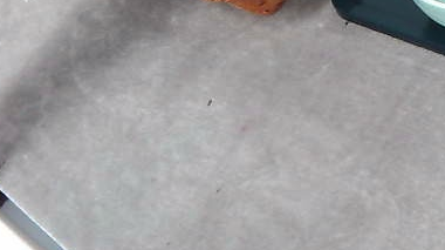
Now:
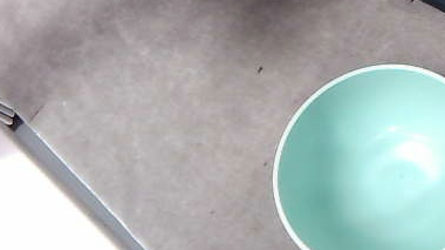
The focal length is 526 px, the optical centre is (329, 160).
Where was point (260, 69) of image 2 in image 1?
[210, 102]
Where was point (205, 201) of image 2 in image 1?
[161, 233]
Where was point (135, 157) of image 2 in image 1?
[93, 200]
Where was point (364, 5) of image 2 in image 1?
[303, 32]
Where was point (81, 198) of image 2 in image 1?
[42, 246]
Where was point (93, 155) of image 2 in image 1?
[52, 202]
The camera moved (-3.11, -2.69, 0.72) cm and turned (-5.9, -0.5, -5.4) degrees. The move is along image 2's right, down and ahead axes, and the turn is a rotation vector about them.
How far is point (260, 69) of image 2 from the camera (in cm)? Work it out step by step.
Match in image 1: (210, 102)
Lens distortion: small
With the camera's turn undone = (210, 102) rotated by (5.9, 0.5, 5.4) degrees = (221, 36)
Parallax in x = 221 - 260 = -39 px
Pixels from centre = 221 - 329 = -108 px
Depth = (focal length × move right - pixels from centre × move ahead) / parallax = (526 × (-3.11) - (-108) × 0.72) / (-39) = (-1635.86 - (-77.76)) / (-39) = -1558.1 / (-39) = 40.0 cm
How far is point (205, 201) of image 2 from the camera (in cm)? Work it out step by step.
Match in image 1: (161, 233)
Lens distortion: small
With the camera's turn undone = (161, 233) rotated by (5.9, 0.5, 5.4) degrees = (164, 163)
Parallax in x = 164 - 205 = -41 px
Pixels from centre = 164 - 329 = -165 px
Depth = (focal length × move right - pixels from centre × move ahead) / parallax = (526 × (-3.11) - (-165) × 0.72) / (-41) = (-1635.86 - (-118.8)) / (-41) = -1517.06 / (-41) = 37.0 cm
